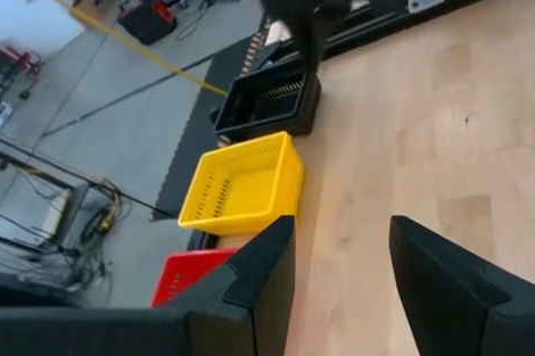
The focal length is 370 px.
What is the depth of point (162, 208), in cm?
220.2
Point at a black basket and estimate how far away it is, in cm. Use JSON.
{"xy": [271, 105], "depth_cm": 60.2}
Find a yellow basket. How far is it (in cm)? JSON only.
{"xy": [245, 187], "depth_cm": 52.1}
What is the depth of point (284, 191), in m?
0.423
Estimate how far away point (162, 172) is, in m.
2.438
